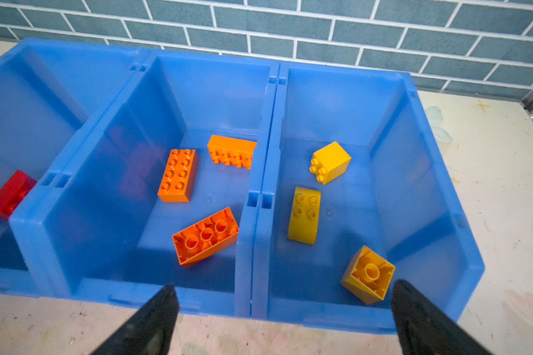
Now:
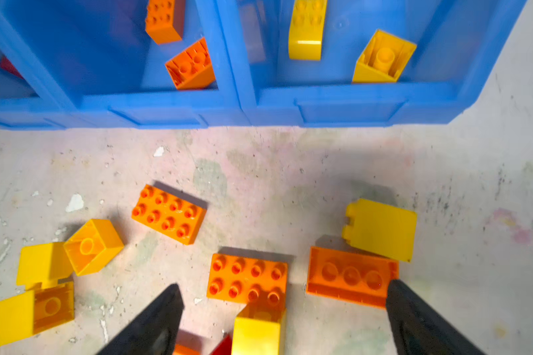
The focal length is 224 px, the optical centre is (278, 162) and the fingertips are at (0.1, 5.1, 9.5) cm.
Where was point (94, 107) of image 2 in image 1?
[92, 294]
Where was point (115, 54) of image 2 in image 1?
[124, 221]
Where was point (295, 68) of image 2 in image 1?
[291, 251]
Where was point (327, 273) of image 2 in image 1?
out of view
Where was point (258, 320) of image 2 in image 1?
out of view
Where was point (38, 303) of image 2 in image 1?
out of view
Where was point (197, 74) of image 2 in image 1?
[203, 251]
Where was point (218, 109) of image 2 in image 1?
[224, 306]
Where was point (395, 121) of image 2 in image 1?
[383, 333]
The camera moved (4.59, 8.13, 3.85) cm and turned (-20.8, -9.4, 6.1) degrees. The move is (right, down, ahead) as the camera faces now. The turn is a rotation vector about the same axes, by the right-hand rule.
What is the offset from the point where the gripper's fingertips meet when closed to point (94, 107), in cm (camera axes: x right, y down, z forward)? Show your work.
Same point in image 1: (92, 294)
Lens distortion: small, but non-square pixels can throw off triangulation
Estimated depth ≈ 18.5 cm
Right of the camera ≈ -15.3 cm
Down from the camera ≈ -4.3 cm
Offset = (right, down, depth) - fingertips = (-15.3, -4.3, 18.5) - (0.1, 5.1, 9.5) = (-15.4, -9.4, 9.0) cm
Would the fingertips close on that exact spot? no
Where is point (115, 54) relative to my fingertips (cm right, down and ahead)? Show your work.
Same point in image 1: (124, 221)
Lens distortion: small, but non-square pixels can throw off triangulation
Estimated depth ≈ 21.8 cm
Right of the camera ≈ -15.9 cm
Down from the camera ≈ -9.8 cm
Offset = (right, down, depth) - fingertips = (-15.9, -9.8, 21.8) - (0.1, 5.1, 9.5) = (-16.0, -14.9, 12.3) cm
Would the fingertips close on that exact spot? no
